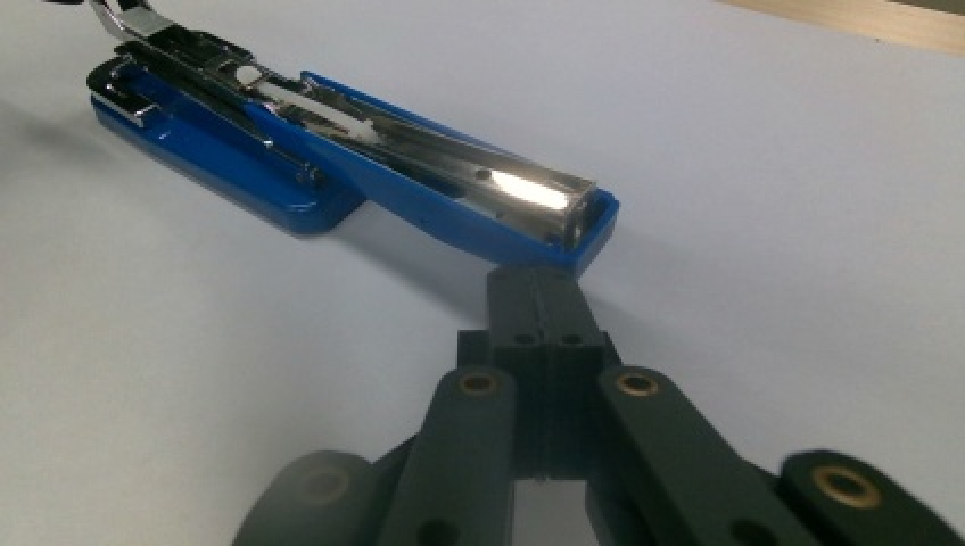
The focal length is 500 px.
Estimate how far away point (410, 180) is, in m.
0.124
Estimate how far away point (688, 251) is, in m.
0.150
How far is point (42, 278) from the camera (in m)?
0.151
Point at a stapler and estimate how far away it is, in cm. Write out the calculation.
Position in the image: (297, 144)
Endpoints: (303, 232), (359, 95)
Span in the image = √((359 - 303)² + (232 - 95)²) = 148 px
Real span ≈ 4.6 cm
Depth = focal length · real span / span in the image = 500 · 4.6 / 148 = 15.5 cm
